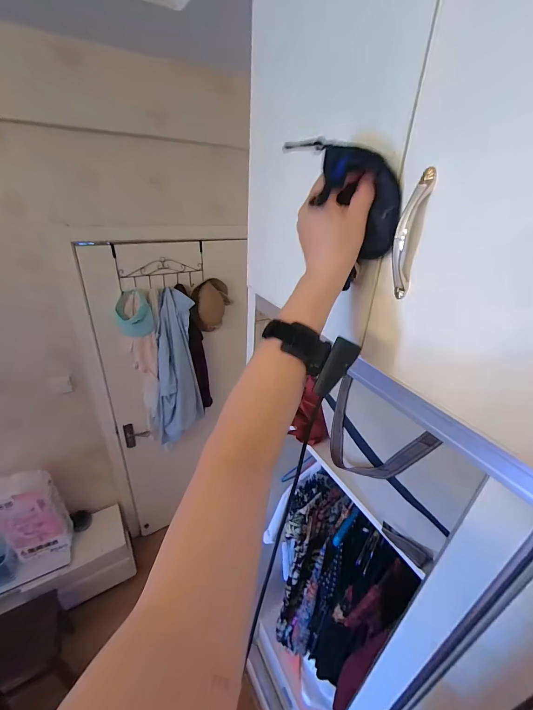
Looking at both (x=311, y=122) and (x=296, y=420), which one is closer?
(x=311, y=122)

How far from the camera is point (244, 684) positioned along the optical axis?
4.877 ft

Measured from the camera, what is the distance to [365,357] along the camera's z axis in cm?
42.7

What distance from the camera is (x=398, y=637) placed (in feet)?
1.870

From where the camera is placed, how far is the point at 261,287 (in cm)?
71.6

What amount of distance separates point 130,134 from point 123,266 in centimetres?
54.1

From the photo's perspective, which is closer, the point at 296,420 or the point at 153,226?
the point at 296,420

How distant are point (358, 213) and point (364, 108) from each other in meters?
0.481

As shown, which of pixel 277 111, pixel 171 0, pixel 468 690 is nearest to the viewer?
pixel 468 690

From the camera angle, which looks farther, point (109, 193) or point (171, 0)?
point (109, 193)

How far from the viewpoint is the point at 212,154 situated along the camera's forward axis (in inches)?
59.57

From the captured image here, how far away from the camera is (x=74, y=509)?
1813 mm

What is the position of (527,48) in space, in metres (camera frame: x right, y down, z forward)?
(0.447, -0.526, 0.530)

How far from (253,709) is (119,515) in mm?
1218

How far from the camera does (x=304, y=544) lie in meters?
1.028

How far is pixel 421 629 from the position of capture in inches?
20.34

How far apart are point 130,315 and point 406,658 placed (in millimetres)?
1401

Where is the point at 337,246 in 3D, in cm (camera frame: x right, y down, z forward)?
(7.6, -11.5, 33.0)

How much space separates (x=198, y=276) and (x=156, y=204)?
0.364 metres

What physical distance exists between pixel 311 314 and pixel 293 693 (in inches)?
69.88

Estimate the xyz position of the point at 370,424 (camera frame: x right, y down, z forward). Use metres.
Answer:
(0.206, 0.136, 0.610)

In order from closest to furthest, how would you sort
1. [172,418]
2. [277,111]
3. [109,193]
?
[277,111] < [109,193] < [172,418]

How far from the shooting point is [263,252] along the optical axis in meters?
0.691
